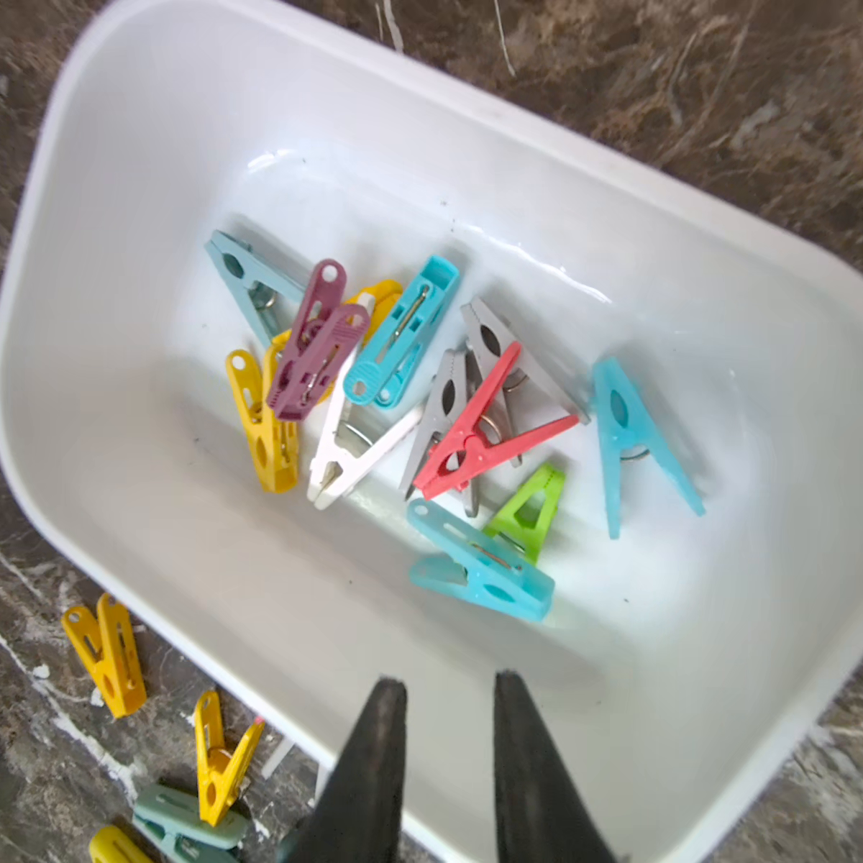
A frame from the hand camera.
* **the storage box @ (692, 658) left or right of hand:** Right
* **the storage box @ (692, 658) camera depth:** 14.8 cm
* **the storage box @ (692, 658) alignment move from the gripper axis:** 7.4 cm to the right, 3.7 cm down
